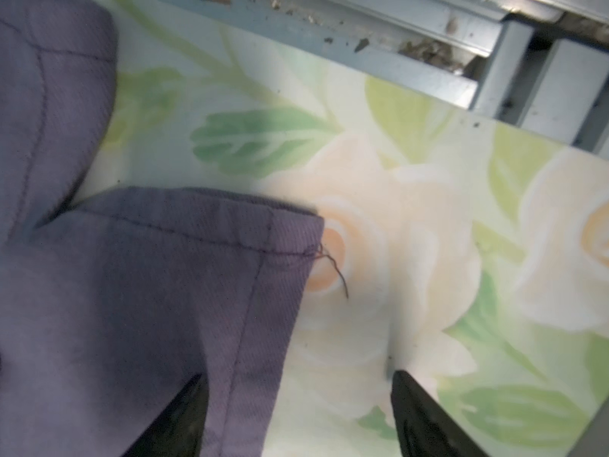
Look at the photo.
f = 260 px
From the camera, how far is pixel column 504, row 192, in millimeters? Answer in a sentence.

Pixel column 504, row 192 appears at a camera distance of 87 millimeters.

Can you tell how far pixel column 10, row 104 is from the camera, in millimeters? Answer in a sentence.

In camera coordinates, pixel column 10, row 104 has a depth of 82 millimeters.

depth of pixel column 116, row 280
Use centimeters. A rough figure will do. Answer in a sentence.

The range from the camera to pixel column 116, row 280 is 8 centimeters.

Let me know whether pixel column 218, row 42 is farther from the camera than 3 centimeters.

Yes.

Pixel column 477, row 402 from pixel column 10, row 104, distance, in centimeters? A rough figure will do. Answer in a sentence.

Taking depth into account, pixel column 477, row 402 and pixel column 10, row 104 are 19 centimeters apart.

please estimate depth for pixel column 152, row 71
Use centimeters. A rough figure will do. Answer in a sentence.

Measured from the camera, pixel column 152, row 71 is 9 centimeters away.

